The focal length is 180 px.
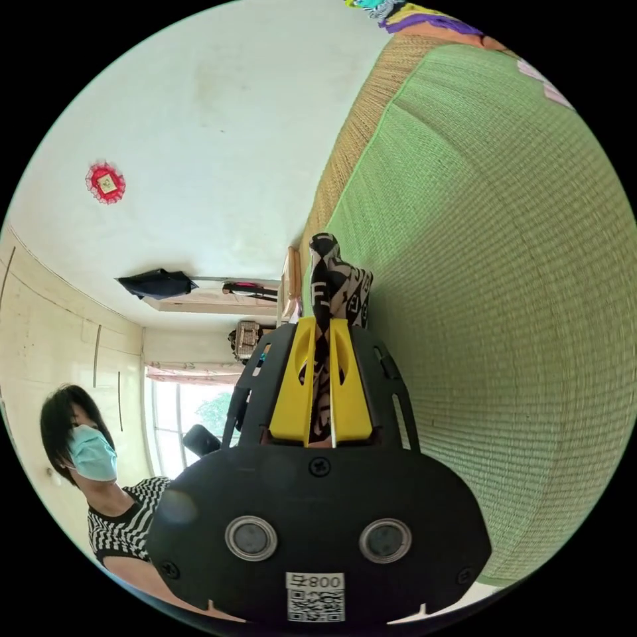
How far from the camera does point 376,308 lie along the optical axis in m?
0.32

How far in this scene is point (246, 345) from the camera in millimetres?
2607

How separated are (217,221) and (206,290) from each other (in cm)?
109.7

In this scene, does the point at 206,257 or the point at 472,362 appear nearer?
the point at 472,362

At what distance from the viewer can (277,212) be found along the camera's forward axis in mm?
855

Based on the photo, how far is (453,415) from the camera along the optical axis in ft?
0.50

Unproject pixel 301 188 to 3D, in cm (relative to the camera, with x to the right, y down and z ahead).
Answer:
(-8.1, -63.7, 72.1)

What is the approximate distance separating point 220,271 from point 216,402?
2842 millimetres

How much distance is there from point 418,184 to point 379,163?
15.2 cm

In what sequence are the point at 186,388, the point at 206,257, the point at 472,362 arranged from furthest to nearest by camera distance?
the point at 186,388
the point at 206,257
the point at 472,362

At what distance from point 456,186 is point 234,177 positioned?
856mm

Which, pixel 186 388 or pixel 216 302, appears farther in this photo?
pixel 186 388

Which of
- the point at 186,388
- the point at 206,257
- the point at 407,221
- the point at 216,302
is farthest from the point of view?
the point at 186,388

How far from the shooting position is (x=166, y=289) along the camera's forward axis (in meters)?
1.26

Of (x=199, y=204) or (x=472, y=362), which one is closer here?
(x=472, y=362)

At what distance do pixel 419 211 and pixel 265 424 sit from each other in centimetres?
29.6

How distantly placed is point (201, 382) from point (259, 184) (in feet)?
11.10

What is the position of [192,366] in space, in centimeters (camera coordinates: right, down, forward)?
(-234.1, 74.6, 292.7)

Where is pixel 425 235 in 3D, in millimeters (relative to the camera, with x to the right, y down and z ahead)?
(141, -120, 205)

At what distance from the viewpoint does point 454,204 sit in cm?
15.1

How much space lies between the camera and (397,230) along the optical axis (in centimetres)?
26.2

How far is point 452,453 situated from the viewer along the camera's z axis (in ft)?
0.46

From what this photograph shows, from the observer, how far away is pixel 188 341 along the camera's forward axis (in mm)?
3025
